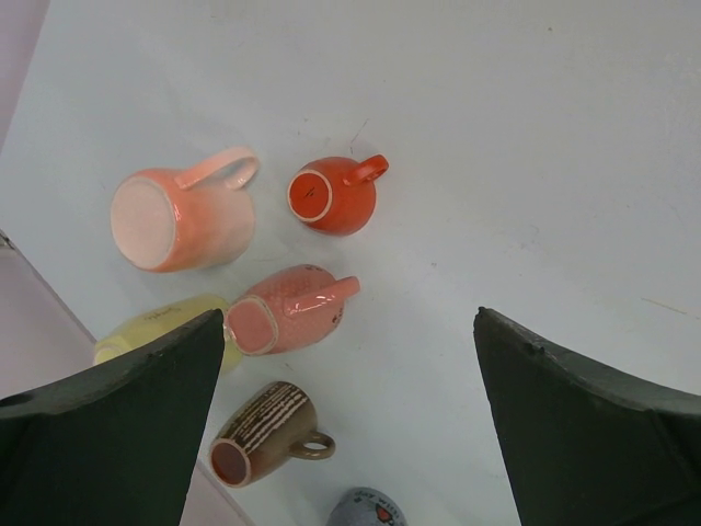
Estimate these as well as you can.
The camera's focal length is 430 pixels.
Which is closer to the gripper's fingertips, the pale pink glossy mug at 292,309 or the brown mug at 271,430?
The pale pink glossy mug
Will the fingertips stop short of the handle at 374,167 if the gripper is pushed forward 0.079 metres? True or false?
True
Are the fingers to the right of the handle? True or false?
False
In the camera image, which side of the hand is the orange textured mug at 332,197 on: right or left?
Left
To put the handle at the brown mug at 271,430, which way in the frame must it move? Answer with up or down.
Down
